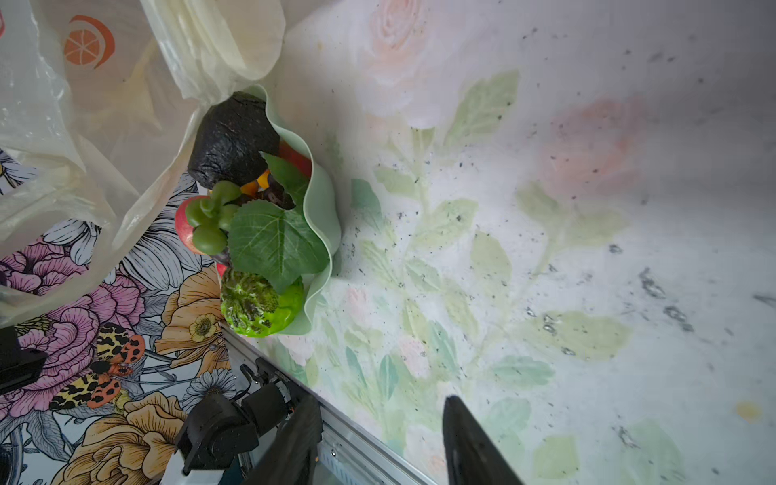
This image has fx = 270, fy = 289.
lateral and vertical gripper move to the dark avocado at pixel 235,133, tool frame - left: 4.2 in and up: 2.9 in
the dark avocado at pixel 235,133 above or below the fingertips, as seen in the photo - above
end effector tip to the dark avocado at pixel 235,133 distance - 8.1 in
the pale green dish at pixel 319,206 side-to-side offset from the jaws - left: 1.8 in
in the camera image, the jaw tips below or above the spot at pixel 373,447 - above
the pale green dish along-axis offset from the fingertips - 5.6 in
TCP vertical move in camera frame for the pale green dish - up
